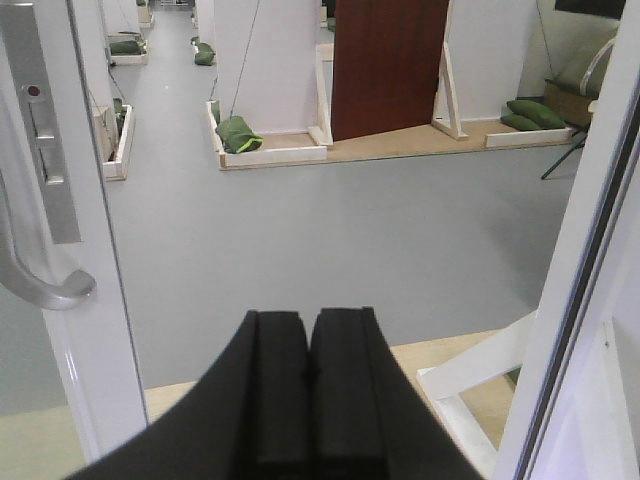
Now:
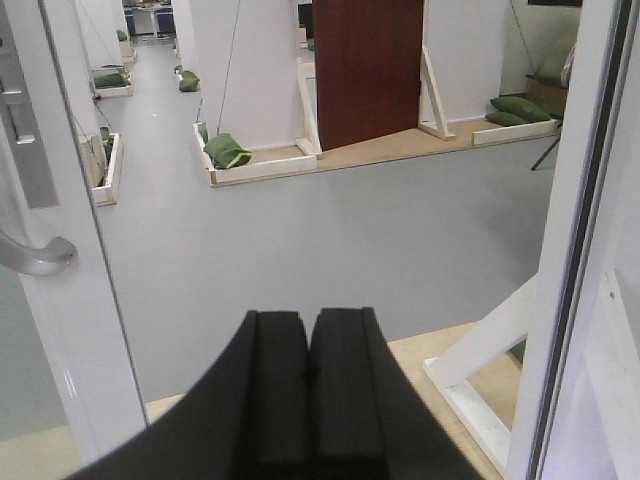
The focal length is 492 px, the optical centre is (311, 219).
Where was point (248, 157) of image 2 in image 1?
[259, 143]
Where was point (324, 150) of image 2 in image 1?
[335, 140]
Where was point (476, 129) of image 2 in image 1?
[490, 131]
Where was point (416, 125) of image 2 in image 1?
[430, 121]
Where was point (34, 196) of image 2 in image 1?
[59, 233]
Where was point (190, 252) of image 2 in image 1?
[196, 238]
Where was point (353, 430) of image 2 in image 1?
on the gripper
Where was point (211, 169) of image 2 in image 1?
[221, 152]
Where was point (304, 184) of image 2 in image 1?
[313, 175]
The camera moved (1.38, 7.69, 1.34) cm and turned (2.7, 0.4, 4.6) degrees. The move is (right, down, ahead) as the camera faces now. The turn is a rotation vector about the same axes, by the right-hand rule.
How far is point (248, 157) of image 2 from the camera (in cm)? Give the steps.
In image 1: (259, 143)
Lens distortion: small
Corrected for the turn = (259, 143) rotated by (-2.7, -0.4, -4.6) degrees = (251, 171)
Disparity in y = 171 - 157 = 14 px
Pixels from centre = 171 - 219 = -48 px
Depth = (focal length * move down - pixels from centre * move ahead) / disparity = (492 * 7.69 - (-48) * 1.34) / 14 = (3783.48 - (-64.32)) / 14 = 3847.8 / 14 = 274.8 cm
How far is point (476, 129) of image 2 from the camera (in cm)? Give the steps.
In image 1: (490, 131)
Lens distortion: small
Corrected for the turn = (490, 131) rotated by (-2.7, -0.4, -4.6) degrees = (478, 141)
Disparity in y = 141 - 129 = 12 px
Pixels from centre = 141 - 219 = -78 px
Depth = (focal length * move down - pixels from centre * move ahead) / disparity = (492 * 7.69 - (-78) * 1.34) / 12 = (3783.48 - (-104.52)) / 12 = 3888 / 12 = 324.0 cm
